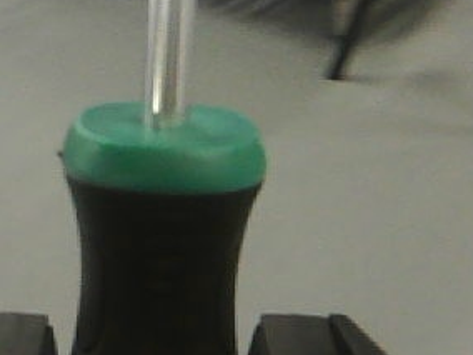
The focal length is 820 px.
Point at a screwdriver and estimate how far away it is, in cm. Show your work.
Pixel: (164, 172)
Edge pixels: (68, 180), (260, 183)
Apparent size = sqrt((260 - 68)^2 + (183 - 180)^2) = 192 px
Physical size: about 2.2 cm
Distance = focal length * physical size / apparent size = 820 * 2.2 / 192 = 9.4 cm
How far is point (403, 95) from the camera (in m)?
2.31
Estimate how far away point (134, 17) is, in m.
2.88
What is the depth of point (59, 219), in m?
1.98
